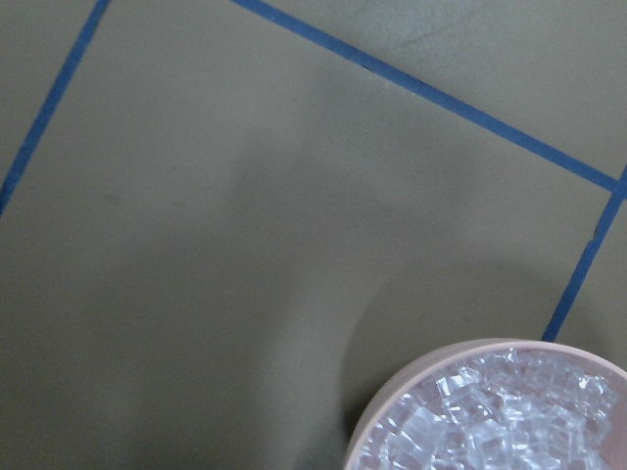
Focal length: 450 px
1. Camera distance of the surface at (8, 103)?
Roughly 32.2 cm
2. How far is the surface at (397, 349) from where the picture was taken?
Roughly 33.8 cm
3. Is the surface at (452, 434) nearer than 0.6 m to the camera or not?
Yep
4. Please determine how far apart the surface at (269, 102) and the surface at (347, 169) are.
Roughly 7.5 cm
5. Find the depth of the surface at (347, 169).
Roughly 33.3 cm
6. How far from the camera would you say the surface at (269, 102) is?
Roughly 33.0 cm
